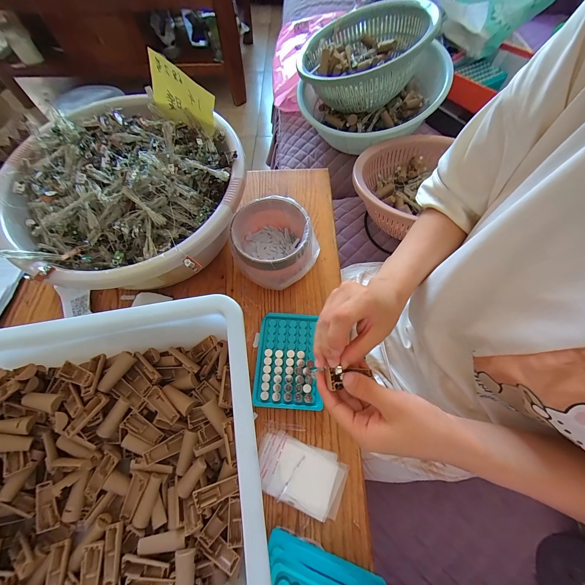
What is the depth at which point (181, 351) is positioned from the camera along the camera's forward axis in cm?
36.9

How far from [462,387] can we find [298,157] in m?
0.626

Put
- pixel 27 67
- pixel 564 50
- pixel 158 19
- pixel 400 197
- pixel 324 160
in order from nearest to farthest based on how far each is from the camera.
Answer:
1. pixel 564 50
2. pixel 400 197
3. pixel 324 160
4. pixel 158 19
5. pixel 27 67

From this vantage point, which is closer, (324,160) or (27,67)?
(324,160)

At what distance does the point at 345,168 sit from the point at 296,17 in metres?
0.780

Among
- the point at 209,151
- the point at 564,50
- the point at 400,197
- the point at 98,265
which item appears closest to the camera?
the point at 564,50

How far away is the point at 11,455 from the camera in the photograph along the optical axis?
0.293 m

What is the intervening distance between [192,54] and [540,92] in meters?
1.659

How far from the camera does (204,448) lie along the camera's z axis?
0.296 meters

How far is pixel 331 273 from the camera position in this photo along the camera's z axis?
0.442 metres

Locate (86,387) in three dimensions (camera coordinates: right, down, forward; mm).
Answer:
(-243, 112, 309)

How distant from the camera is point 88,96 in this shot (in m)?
1.039

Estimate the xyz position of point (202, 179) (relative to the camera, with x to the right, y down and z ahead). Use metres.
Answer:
(-0.129, -0.161, 0.374)

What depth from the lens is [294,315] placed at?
1.319ft

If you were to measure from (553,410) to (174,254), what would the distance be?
0.383 metres

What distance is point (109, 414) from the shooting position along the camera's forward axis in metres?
0.316

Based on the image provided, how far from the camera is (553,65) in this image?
0.194 meters

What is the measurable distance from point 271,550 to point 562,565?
1.284 ft

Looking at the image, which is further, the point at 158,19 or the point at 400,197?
the point at 158,19

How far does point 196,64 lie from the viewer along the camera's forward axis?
4.215 ft

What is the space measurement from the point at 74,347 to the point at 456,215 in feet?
1.578

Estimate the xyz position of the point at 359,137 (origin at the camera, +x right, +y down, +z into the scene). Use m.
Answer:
(0.139, -0.326, 0.550)

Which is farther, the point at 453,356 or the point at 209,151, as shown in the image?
the point at 209,151
